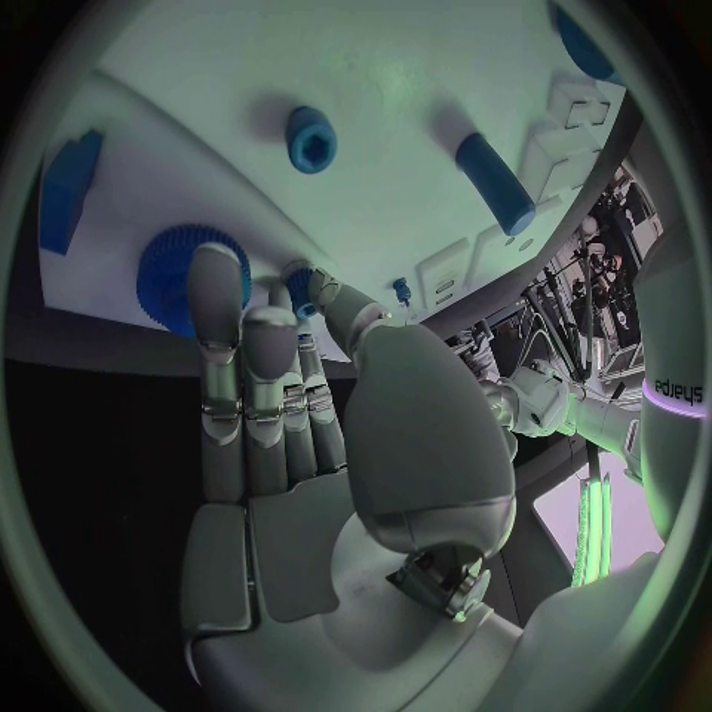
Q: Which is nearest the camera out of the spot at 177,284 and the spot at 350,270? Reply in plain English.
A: The spot at 177,284 sits closer.
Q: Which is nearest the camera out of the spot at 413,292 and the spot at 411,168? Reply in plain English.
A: The spot at 411,168 sits closer.
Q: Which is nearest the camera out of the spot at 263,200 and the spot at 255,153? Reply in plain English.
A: The spot at 255,153 sits closer.
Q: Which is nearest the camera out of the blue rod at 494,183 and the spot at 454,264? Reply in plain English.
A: The blue rod at 494,183 sits closer.
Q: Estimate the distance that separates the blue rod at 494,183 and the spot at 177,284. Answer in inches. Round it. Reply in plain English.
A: They're about 5 inches apart.
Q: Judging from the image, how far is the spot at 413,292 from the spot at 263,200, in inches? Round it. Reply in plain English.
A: Around 7 inches, point to point.
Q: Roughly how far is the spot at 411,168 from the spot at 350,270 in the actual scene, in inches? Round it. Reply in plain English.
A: Roughly 3 inches.
